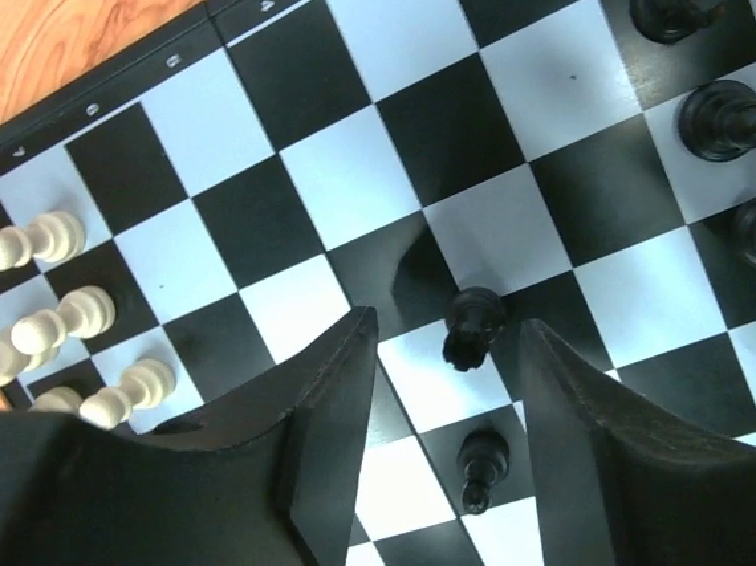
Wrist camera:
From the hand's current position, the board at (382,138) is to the left.
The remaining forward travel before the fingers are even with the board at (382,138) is 4 cm.
